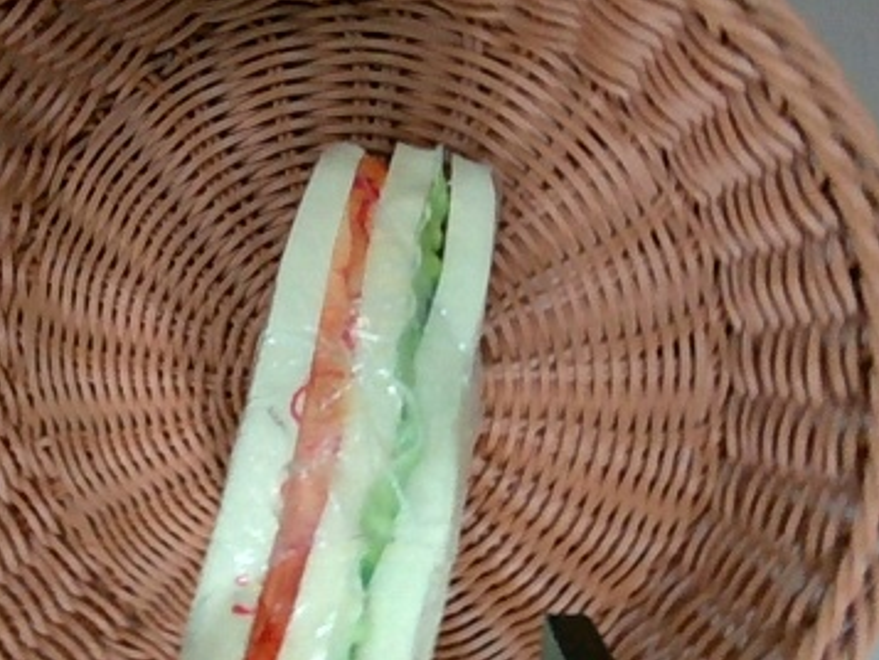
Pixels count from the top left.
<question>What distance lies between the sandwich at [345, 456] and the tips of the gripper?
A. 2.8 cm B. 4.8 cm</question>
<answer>B</answer>
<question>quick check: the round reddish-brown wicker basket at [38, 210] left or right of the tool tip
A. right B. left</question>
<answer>B</answer>
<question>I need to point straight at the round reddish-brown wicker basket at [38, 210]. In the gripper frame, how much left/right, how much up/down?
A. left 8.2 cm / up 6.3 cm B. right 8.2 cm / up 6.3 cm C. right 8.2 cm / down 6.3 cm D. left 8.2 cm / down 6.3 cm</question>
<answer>A</answer>
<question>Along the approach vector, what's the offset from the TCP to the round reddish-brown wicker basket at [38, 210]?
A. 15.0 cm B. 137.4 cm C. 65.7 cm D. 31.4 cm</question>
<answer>A</answer>
